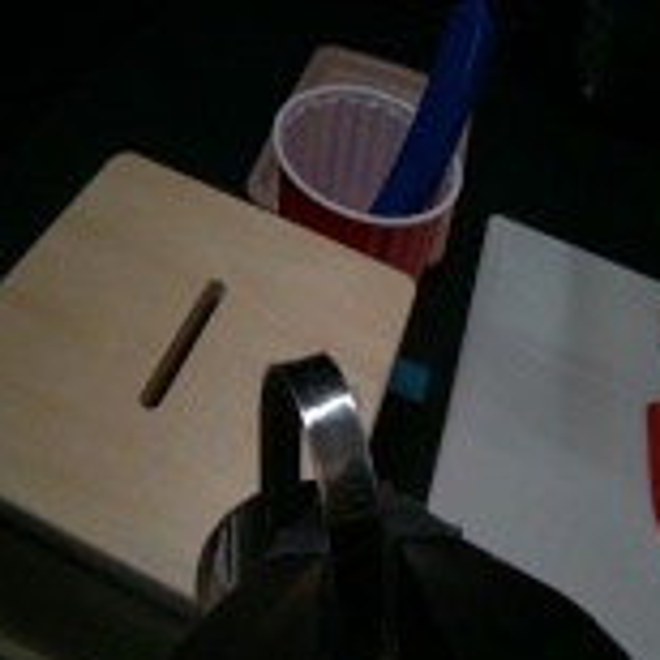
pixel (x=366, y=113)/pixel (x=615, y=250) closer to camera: pixel (x=366, y=113)
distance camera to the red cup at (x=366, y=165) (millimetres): 414
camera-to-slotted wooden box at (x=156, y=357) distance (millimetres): 256
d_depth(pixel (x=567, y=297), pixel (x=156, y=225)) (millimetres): 218
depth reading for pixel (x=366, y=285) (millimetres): 292
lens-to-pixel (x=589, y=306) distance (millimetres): 518
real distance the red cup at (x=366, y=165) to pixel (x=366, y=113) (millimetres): 23
